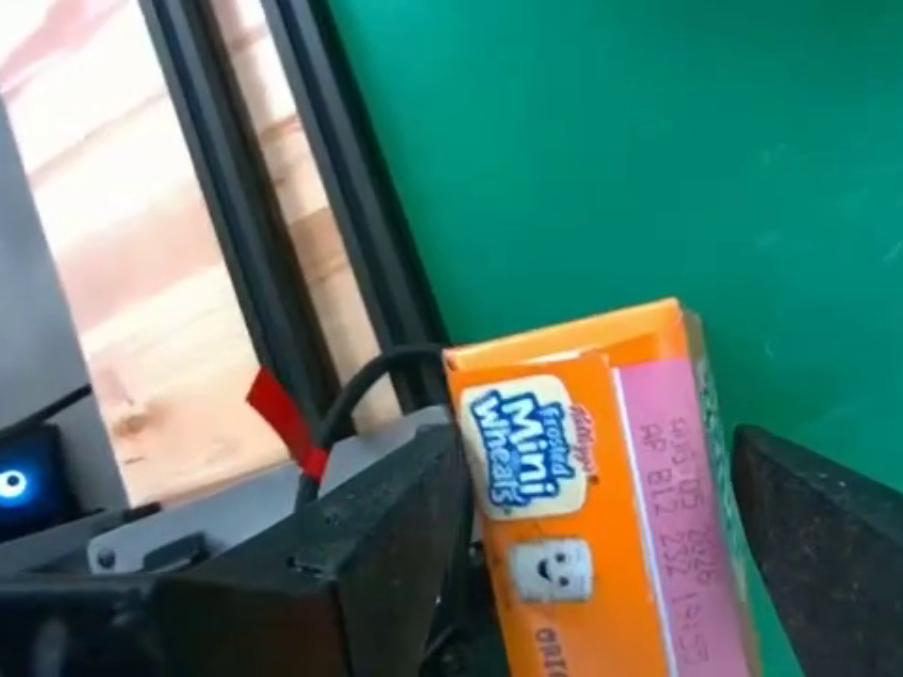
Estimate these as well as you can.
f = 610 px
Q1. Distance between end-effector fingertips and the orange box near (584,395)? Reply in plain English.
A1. Measured at the fingertips, my distance to the orange box is 18 mm.

